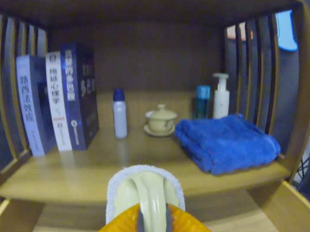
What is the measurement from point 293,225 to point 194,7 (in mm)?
595

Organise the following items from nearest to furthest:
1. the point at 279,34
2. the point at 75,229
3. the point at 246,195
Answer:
the point at 75,229
the point at 246,195
the point at 279,34

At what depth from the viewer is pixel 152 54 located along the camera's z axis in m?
0.56

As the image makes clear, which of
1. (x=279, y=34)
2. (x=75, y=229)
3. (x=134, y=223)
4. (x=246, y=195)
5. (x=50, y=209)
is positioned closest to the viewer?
(x=134, y=223)

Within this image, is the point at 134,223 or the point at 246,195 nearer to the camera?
the point at 134,223

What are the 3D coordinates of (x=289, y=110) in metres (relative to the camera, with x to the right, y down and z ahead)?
(0.623, -0.046, 0.732)

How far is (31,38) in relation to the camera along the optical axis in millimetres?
388

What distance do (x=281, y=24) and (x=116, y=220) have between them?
3.128 feet

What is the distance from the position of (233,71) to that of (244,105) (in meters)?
0.14

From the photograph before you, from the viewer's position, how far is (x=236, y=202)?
36.9 cm

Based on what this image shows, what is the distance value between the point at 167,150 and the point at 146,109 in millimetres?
215

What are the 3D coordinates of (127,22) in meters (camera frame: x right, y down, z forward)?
(-0.084, -0.335, 0.521)

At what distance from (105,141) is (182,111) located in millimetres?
269

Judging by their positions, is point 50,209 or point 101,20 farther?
point 101,20

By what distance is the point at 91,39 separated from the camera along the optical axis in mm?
519

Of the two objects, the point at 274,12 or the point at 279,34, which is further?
the point at 279,34

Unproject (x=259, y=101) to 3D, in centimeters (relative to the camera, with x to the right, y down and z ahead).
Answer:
(24.8, -4.7, 40.7)

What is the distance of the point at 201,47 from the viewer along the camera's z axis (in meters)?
0.57

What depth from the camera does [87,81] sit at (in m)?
0.47

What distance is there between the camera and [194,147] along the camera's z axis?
1.129ft

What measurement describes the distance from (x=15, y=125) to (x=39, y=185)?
16.8 centimetres

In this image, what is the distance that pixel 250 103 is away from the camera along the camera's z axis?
1.473ft

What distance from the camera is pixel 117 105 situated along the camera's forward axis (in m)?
0.47
